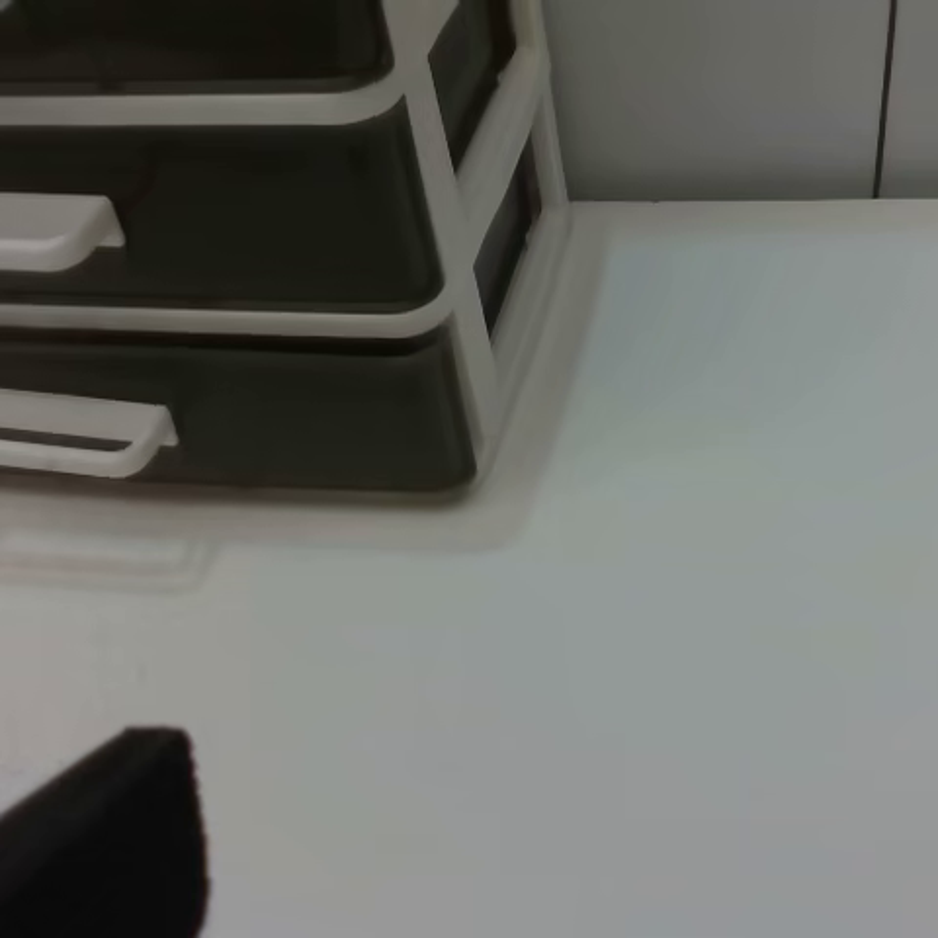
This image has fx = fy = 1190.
In 3D, how far are the fingertips from the white handle located at (120, 421)? A rough figure will do. Say it as you would aloud. -> Forty-three centimetres.
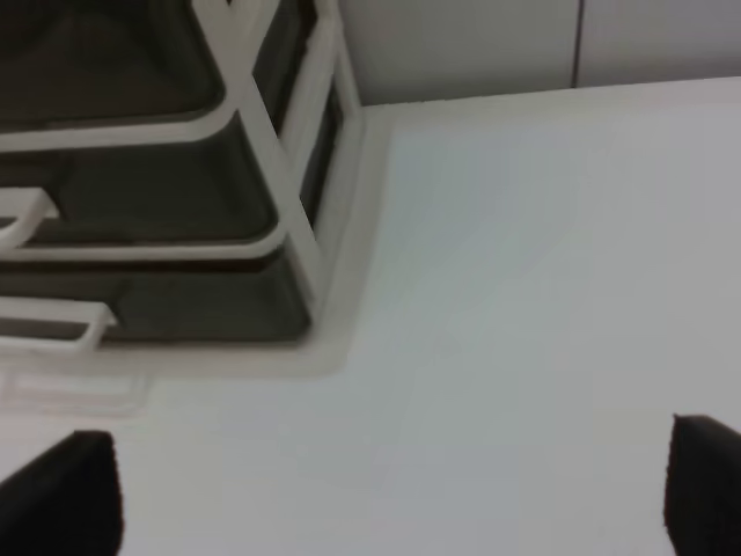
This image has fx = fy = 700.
In 3D, how far are the fingertips from the white handle located at (29, 205)? A rough figure will do. Say it as you would aloud. -> Thirty-one centimetres.
